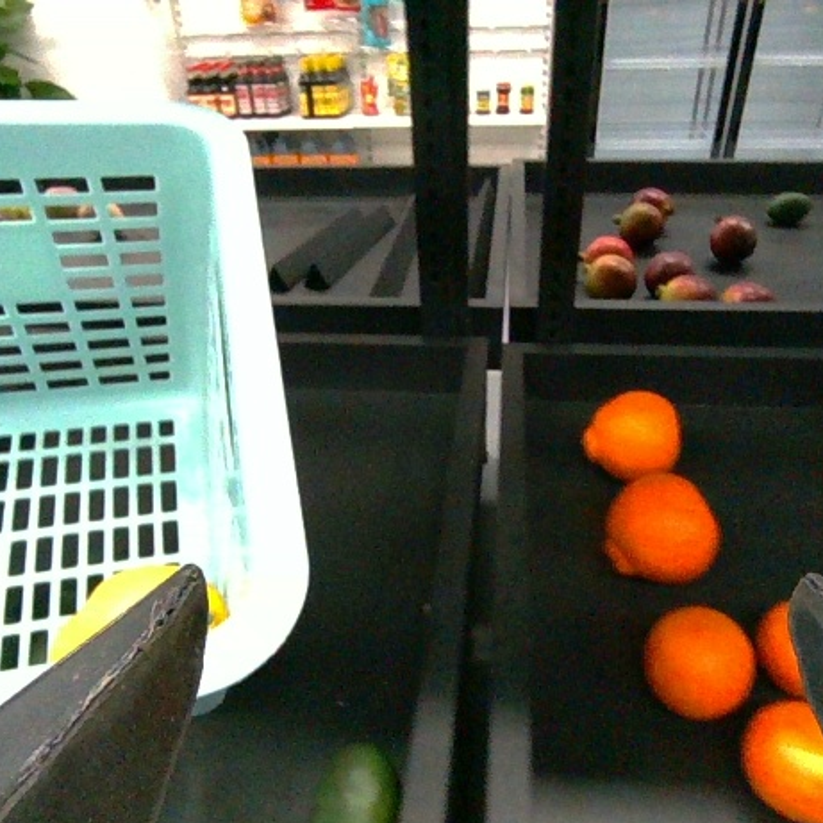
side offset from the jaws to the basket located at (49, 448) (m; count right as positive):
-0.253
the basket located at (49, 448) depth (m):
0.441
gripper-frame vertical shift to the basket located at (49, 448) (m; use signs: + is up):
-0.157
